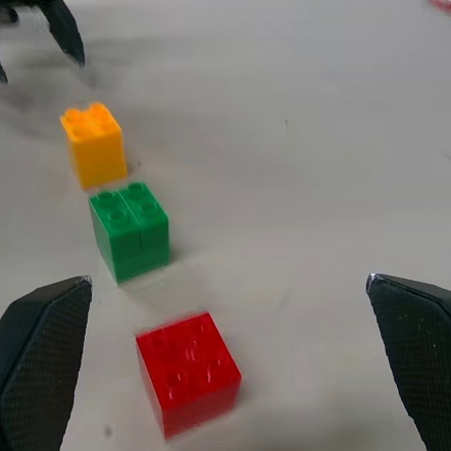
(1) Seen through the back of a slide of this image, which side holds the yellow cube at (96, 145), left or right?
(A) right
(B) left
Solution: (A)
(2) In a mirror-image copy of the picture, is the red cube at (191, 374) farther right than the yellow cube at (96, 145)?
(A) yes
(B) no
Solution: (B)
